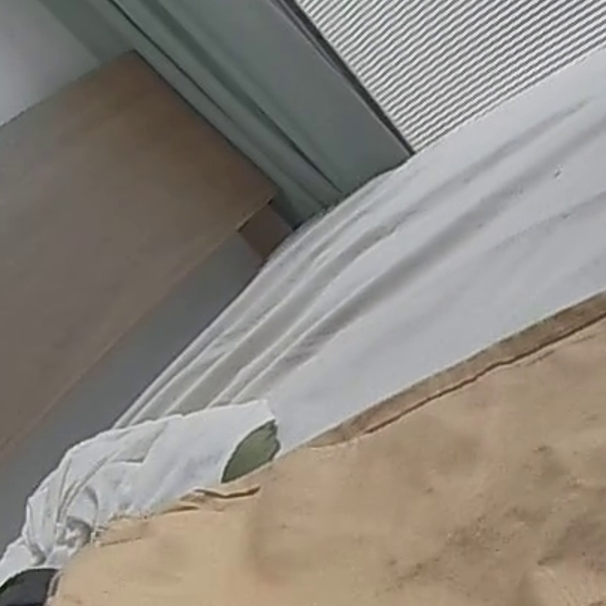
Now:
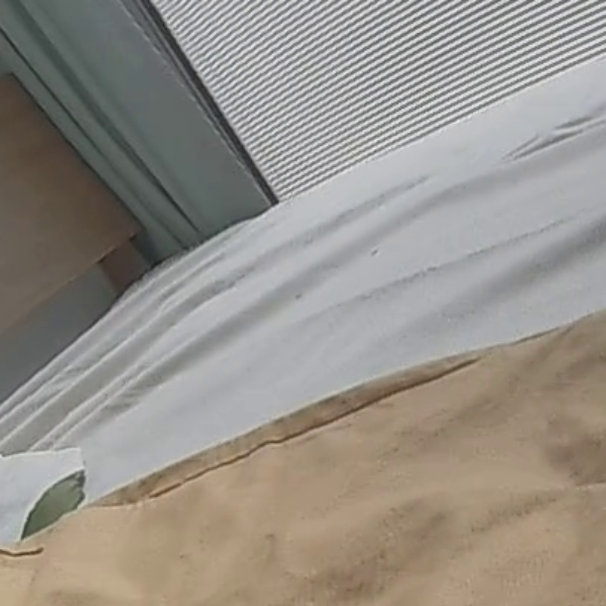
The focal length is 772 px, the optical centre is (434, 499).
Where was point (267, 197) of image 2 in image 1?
[405, 147]
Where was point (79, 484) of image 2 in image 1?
[273, 433]
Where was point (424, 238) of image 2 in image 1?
out of view
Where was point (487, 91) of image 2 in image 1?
out of view
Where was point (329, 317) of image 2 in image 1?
[524, 240]
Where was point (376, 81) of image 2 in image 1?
[506, 19]
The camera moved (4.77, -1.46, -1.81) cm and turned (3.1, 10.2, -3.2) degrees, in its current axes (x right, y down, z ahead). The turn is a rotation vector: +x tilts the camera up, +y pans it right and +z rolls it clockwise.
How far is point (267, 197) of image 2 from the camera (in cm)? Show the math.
In image 1: (405, 147)
Lens distortion: too large to triangulate
Depth ≈ 129.4 cm
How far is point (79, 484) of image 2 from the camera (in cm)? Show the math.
In image 1: (273, 433)
Lens distortion: too large to triangulate
Depth ≈ 50.2 cm
